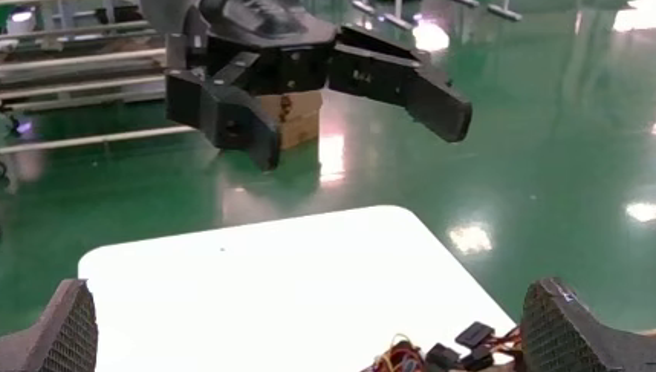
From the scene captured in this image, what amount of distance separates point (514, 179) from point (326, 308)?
80.90 inches

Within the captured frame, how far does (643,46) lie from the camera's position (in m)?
4.543

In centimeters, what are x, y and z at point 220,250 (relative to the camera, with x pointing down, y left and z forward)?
(10.3, 17.2, 105.2)

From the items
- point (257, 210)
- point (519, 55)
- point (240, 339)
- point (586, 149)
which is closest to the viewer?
point (240, 339)

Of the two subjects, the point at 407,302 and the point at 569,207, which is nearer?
the point at 407,302

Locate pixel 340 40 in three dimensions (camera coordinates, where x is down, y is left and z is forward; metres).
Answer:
(-0.078, -0.005, 0.377)

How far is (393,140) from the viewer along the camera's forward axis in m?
3.157

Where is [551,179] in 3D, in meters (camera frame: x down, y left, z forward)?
(-0.016, -0.898, 2.831)

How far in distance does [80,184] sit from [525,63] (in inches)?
108.89

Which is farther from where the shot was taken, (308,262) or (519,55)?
(519,55)

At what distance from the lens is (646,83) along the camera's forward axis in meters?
3.906

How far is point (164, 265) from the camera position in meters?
1.003

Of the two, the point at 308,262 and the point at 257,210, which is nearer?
the point at 308,262

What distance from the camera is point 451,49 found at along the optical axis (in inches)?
173.94

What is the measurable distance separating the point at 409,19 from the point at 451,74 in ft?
4.203

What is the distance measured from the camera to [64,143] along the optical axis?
290.3 cm

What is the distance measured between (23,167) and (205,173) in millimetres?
801

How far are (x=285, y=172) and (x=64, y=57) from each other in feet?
3.512

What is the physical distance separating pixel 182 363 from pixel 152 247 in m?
0.299

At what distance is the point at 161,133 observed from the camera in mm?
3124

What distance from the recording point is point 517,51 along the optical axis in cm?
443.2

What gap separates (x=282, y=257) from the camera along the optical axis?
1.036 metres

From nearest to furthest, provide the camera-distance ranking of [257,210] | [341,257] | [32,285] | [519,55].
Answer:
[341,257]
[32,285]
[257,210]
[519,55]
